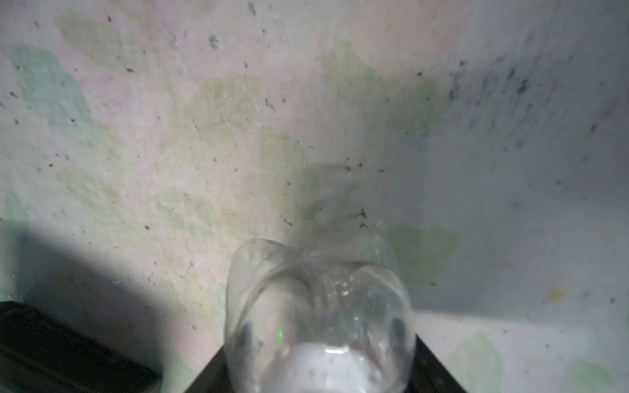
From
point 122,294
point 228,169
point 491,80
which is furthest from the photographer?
point 122,294

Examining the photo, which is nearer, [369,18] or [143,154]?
[369,18]

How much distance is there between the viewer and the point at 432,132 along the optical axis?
8.8 cm

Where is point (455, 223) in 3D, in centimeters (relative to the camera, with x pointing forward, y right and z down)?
(9.4, 6.1, 1.1)

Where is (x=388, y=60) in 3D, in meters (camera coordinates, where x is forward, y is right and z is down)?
(0.085, 0.028, -0.048)

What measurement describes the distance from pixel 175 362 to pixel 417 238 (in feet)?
0.533

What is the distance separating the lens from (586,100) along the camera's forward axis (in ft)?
0.256

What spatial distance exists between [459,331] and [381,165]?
8.5 cm

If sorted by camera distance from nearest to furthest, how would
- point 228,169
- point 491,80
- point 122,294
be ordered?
point 491,80 < point 228,169 < point 122,294

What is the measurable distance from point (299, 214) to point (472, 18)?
0.308 feet

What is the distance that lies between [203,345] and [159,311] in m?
0.032

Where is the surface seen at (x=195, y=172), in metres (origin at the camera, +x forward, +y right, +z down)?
(0.109, -0.057, -0.010)

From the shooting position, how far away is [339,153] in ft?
0.315

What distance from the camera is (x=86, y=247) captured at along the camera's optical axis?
0.131 metres

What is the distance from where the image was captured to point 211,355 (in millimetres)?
134

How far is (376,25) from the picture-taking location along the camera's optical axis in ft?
0.275

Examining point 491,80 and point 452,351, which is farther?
point 452,351

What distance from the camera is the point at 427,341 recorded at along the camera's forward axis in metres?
0.109

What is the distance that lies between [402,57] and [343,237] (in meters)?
0.072

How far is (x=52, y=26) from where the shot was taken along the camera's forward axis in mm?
104

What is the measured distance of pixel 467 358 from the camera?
0.351 feet

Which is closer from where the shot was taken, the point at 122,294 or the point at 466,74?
the point at 466,74
